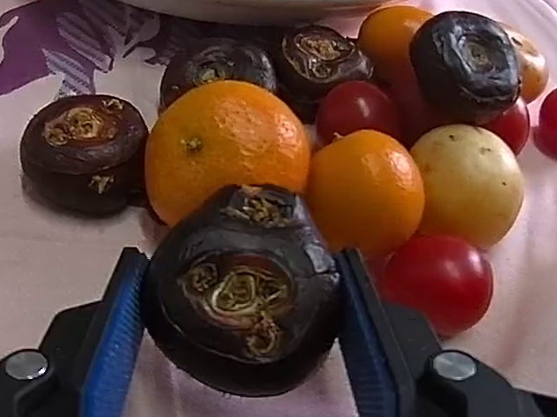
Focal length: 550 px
Where would the red tomato near (439, 275) land, bottom or top, once the image is given a quarter-turn clockwise? -> bottom
With x increasing rightward in the image, would sorting the list [the dark wrinkled fruit near (243, 279), the red tomato near (439, 275)] by descending x leave it unchanged? -> no
